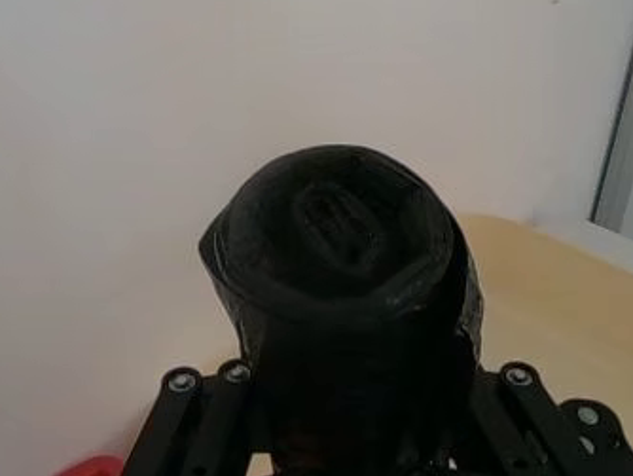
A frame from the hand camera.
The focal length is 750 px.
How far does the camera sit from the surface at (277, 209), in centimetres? 13.0 centimetres
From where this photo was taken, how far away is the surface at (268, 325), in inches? 4.9 inches
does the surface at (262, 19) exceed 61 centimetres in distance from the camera No
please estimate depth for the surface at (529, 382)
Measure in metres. 0.156 metres
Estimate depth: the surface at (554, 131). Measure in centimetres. 76.3 centimetres
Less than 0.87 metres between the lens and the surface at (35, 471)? Yes
